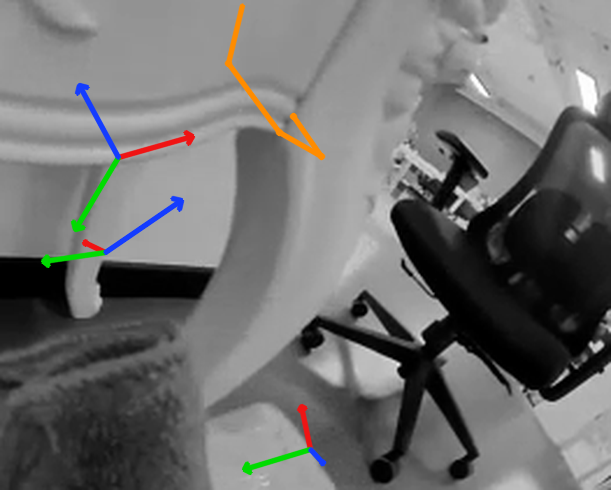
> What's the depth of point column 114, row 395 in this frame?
6.7cm.
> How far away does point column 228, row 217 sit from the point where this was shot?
78.8cm.
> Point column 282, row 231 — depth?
19.6cm.
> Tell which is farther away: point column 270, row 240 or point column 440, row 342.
Point column 440, row 342.
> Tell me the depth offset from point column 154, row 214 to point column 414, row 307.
107.9cm.
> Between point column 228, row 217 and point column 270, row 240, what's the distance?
60.7cm.
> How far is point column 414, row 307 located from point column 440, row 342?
80.1cm.
